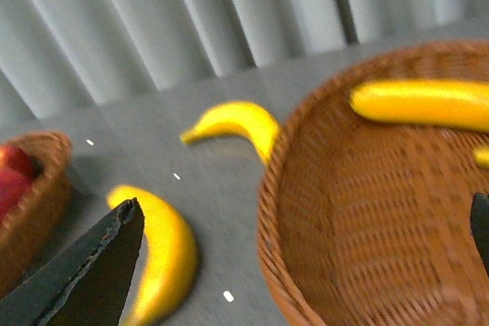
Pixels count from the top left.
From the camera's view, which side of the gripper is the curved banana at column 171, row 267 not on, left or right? right
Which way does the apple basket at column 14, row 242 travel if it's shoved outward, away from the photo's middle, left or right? left
